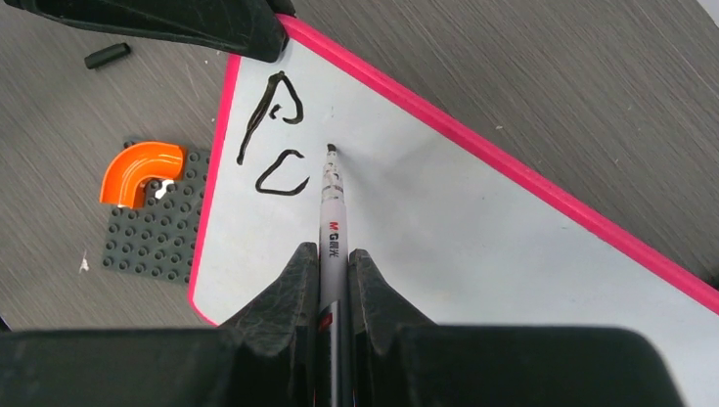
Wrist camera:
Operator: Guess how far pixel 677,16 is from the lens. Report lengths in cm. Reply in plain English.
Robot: Maybe 39.4 cm.
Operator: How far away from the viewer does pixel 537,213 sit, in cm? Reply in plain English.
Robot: Somewhere near 16.3 cm.
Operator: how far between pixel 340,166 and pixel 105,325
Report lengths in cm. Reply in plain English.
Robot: Around 34.5 cm, point to point.
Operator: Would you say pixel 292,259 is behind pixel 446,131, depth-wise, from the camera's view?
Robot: No
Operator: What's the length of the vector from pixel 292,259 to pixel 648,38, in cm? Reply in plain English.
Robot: The distance is about 42.4 cm.
